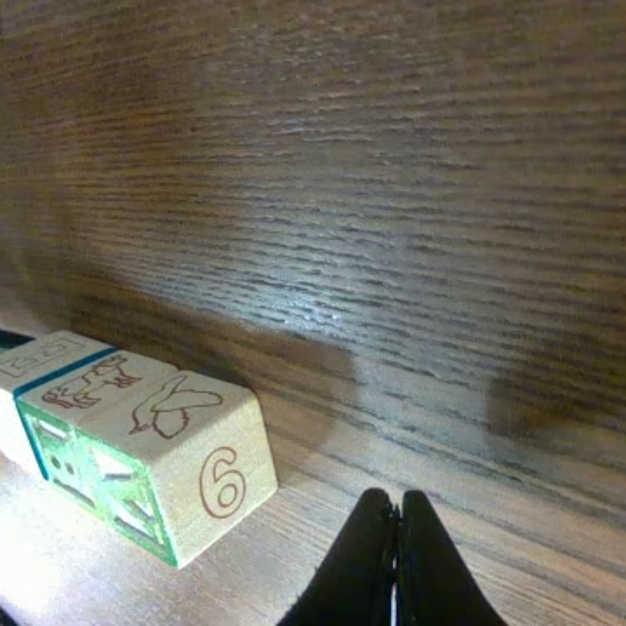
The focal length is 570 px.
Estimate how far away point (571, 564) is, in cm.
9.8
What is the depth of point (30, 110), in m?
0.150
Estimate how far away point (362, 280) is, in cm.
10.3
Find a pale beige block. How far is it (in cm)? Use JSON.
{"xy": [190, 428], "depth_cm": 11.7}
